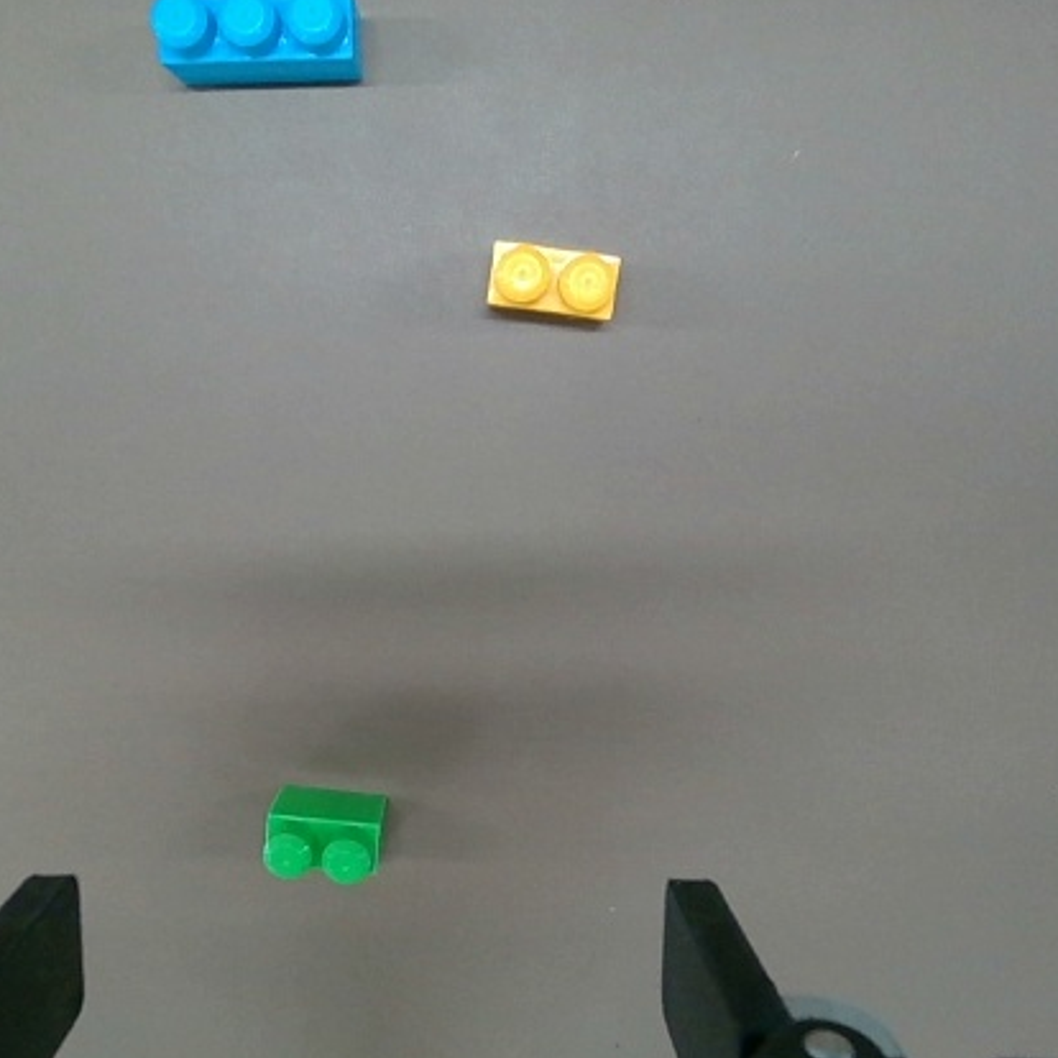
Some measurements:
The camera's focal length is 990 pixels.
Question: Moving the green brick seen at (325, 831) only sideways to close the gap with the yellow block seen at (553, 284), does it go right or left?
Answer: Right

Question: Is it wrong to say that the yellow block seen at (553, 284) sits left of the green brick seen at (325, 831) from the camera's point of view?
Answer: Yes

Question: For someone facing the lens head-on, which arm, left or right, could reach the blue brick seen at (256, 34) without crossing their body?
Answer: Right

